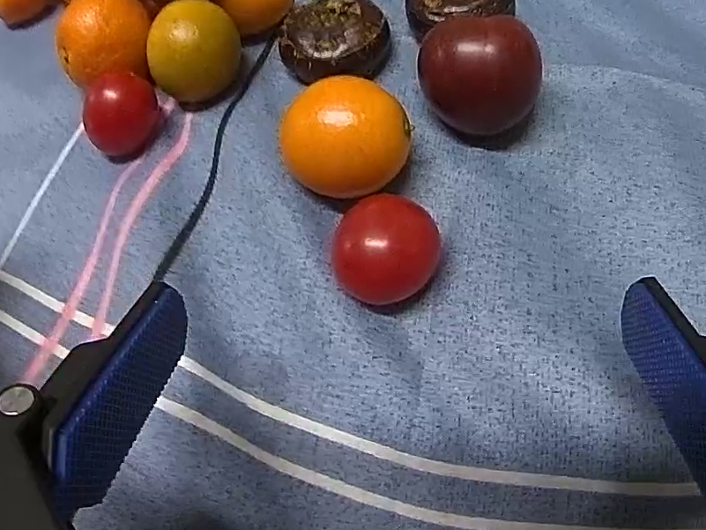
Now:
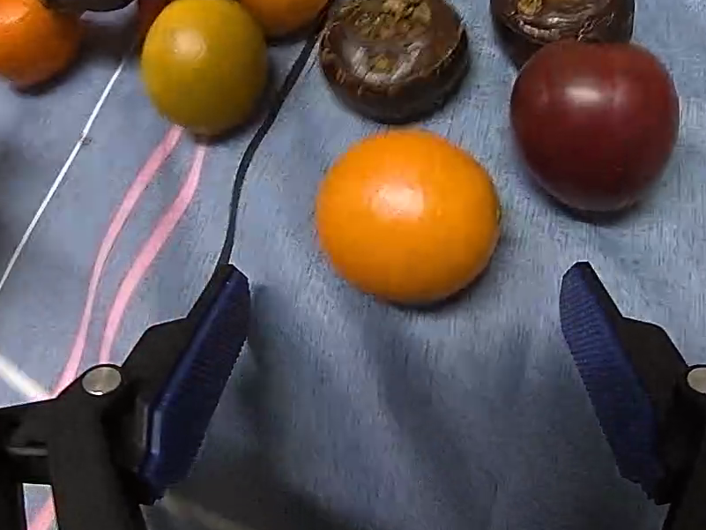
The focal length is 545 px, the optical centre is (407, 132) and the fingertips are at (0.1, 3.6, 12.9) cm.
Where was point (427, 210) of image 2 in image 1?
[358, 124]
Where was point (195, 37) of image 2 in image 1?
[189, 25]
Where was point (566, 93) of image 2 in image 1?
[455, 48]
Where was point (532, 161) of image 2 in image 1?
[436, 103]
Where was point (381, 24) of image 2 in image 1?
[324, 18]
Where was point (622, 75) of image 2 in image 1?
[495, 32]
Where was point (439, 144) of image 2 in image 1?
[367, 85]
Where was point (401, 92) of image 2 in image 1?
[340, 64]
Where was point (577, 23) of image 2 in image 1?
[468, 11]
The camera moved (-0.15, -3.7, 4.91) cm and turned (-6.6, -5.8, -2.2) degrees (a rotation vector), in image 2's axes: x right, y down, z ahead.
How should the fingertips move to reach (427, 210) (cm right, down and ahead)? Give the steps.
Same point in image 1: (358, 124)
Lens distortion: small
Without the rotation = (358, 124) rotated by (6.6, 5.8, 2.2) degrees = (415, 60)
Shift in y = 60 - 210 = -150 px
Pixels from centre = 60 - 132 = -72 px
Depth = (focal length · move down - pixels from centre · move ahead) / shift = (545 · (-3.7) - (-72) · 4.91) / (-150) = (-2016.5 - (-353.52)) / (-150) = -1662.98 / (-150) = 11.1 cm
Right of the camera = (x - centre x) · depth / focal length = (427 - 407) · 11.1 / 545 = 0.4 cm
Down from the camera = (y - centre y) · depth / focal length = (210 - 132) · 11.1 / 545 = 1.6 cm
From the fingertips = (right, down, depth) - fingertips = (0.4, 1.6, 11.1) - (0.1, 3.6, 12.9) = (0.3, -2.0, -1.8) cm
Between the fingers? no
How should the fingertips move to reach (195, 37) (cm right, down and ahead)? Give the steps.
Same point in image 1: (189, 25)
Lens distortion: large, but it has little effect on this depth
Without the rotation = (189, 25) rotated by (6.6, 5.8, 2.2) degrees = (251, -44)
Shift in y = -44 - 37 = -81 px
Pixels from centre = -44 - 132 = -176 px
Depth = (focal length · move down - pixels from centre · move ahead) / shift = (545 · (-3.7) - (-176) · 4.91) / (-81) = (-2016.5 - (-864.16)) / (-81) = -1152.34 / (-81) = 14.2 cm
Right of the camera ≈ -5.9 cm
Down from the camera ≈ -2.7 cm
From the fingertips = (right, down, depth) - fingertips = (-5.9, -2.7, 14.2) - (0.1, 3.6, 12.9) = (-6.0, -6.3, 1.3) cm
Between the fingers? no
